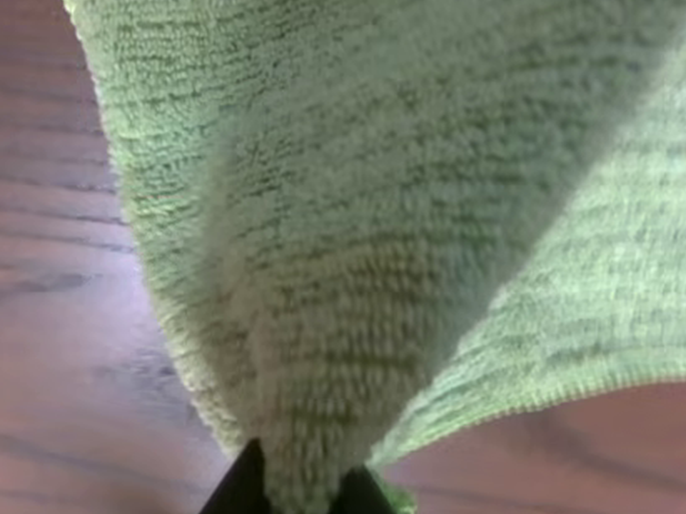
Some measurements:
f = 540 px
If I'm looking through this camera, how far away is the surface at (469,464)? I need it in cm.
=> 17.4 cm.
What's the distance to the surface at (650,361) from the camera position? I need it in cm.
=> Close to 16.2 cm.
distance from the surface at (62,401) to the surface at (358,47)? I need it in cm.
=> My estimate is 12.7 cm.
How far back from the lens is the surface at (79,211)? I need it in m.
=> Its depth is about 0.131 m.
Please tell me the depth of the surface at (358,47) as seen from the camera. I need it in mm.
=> Maybe 123 mm.
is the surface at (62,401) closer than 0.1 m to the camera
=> no
